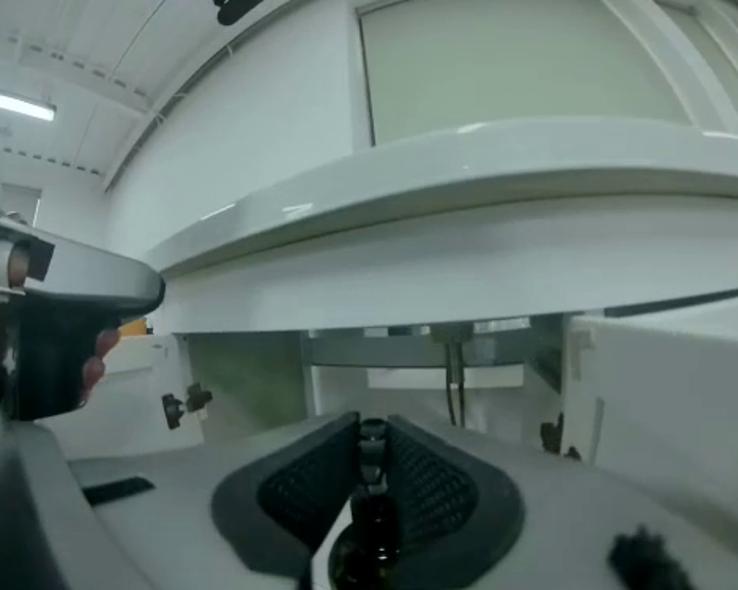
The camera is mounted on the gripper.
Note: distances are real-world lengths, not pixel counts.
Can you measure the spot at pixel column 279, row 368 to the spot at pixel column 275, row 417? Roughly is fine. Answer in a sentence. The segment joining the spot at pixel column 279, row 368 and the spot at pixel column 275, row 417 has a length of 13 cm.
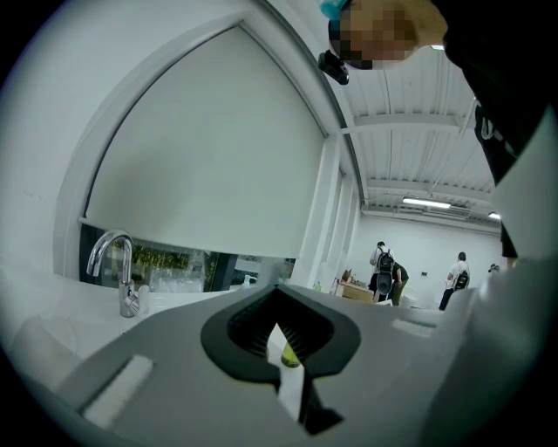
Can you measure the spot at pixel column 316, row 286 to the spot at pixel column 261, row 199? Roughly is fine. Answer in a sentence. The segment joining the spot at pixel column 316, row 286 and the spot at pixel column 261, row 199 has a length of 148 cm.
